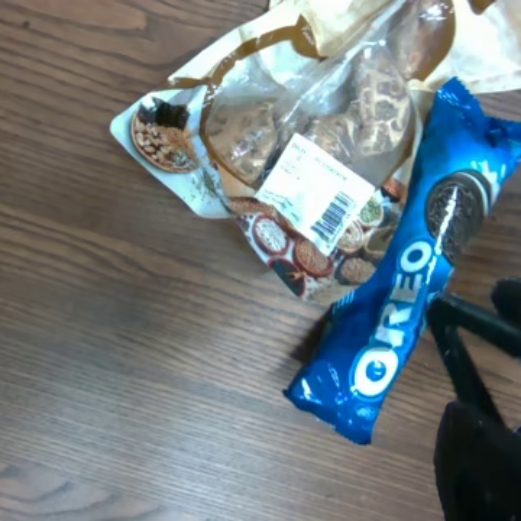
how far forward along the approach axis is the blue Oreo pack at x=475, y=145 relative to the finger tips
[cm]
15.9 centimetres.
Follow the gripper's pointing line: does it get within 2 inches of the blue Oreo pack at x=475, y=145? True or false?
False.
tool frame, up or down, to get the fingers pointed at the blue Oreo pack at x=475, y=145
Up.
